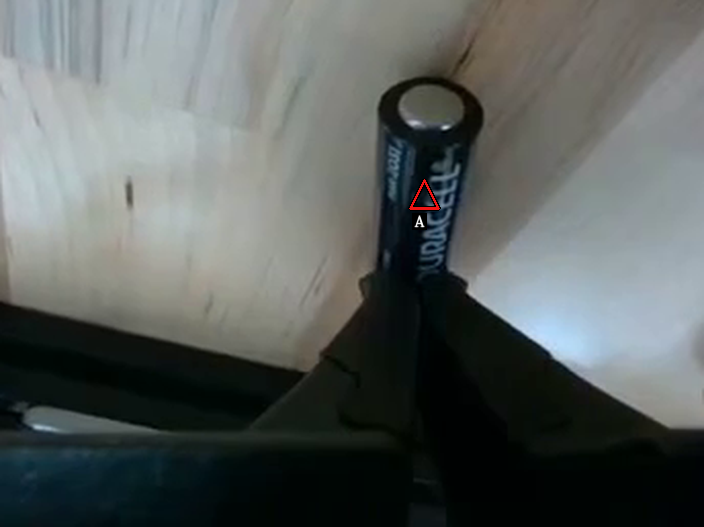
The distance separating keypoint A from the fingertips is 3 cm.
